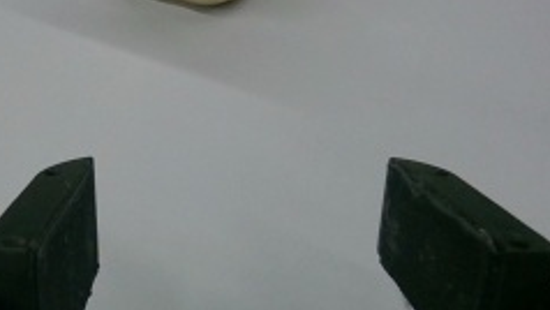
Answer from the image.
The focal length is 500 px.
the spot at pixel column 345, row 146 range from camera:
22 cm
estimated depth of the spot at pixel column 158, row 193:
19 cm
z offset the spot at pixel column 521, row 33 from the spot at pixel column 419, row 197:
20 cm
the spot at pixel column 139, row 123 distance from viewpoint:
21 cm
